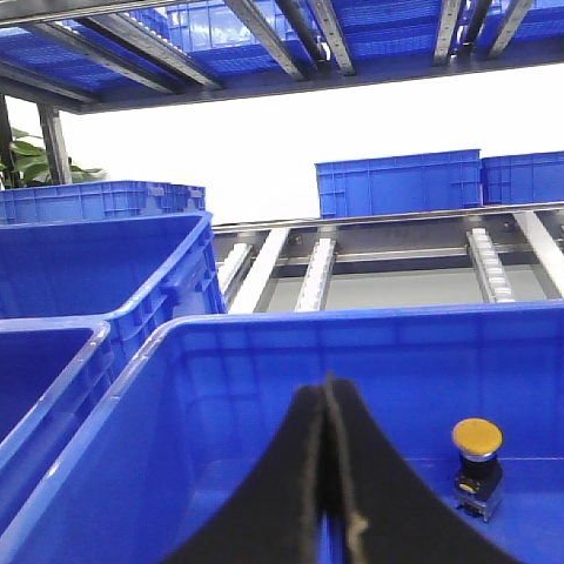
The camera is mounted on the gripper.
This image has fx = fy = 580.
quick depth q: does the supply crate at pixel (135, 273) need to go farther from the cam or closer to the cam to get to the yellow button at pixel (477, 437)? Closer.
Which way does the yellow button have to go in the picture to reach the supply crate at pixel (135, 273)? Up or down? Up.
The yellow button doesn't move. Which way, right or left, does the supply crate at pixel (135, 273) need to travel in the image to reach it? Right.
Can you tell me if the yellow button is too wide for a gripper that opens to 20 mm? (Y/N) Y.
